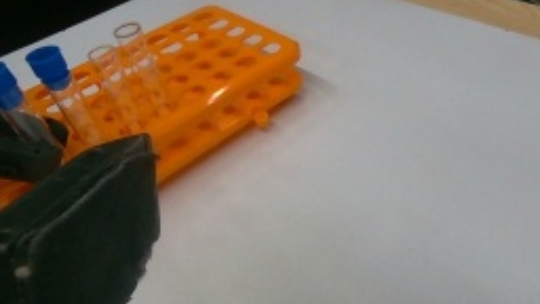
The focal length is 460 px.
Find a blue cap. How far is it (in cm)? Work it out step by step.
Pixel: (45, 60)
Edges: (40, 50), (59, 87)
Size in the image = √((59 − 40)² + (87 − 50)²) = 42 px
Actual size ≈ 2.0 cm
Depth = focal length × actual size ÷ size in the image = 460 × 2.0 ÷ 42 = 21.9 cm
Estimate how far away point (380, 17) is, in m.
0.458
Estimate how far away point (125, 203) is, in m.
0.075
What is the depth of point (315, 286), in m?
0.246
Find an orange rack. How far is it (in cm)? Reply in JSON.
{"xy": [226, 60], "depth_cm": 33.5}
